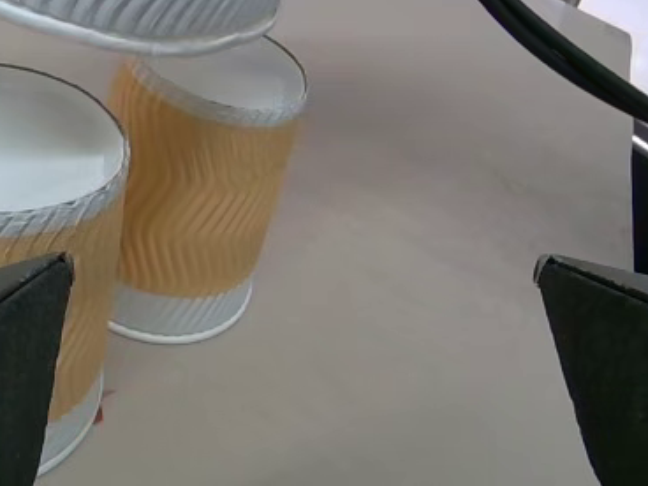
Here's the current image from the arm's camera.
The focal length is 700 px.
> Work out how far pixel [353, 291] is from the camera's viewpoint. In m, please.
0.264
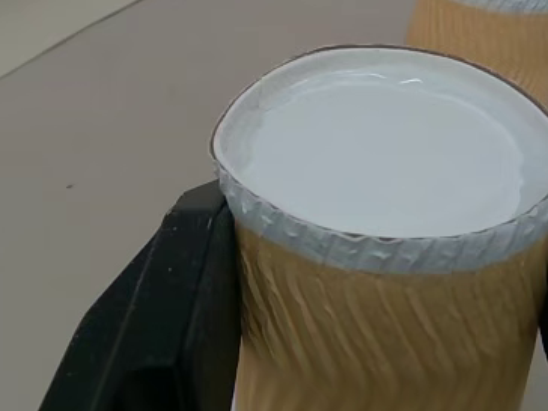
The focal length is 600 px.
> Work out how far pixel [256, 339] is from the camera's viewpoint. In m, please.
0.084
